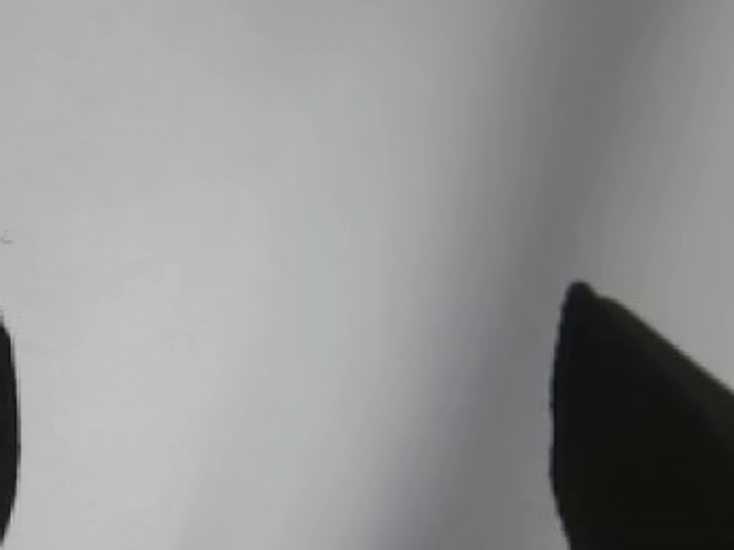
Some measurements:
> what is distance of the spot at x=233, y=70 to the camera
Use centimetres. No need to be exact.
32 cm.
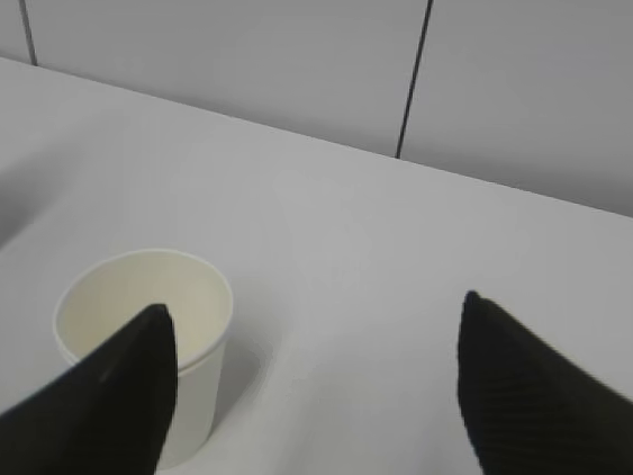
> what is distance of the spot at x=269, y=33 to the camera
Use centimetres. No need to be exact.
51 cm.
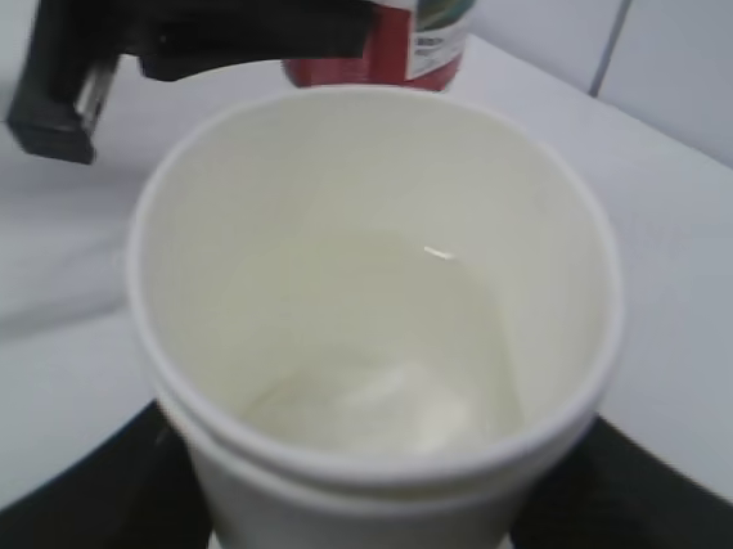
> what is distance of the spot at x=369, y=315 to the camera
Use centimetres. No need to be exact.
13 cm.
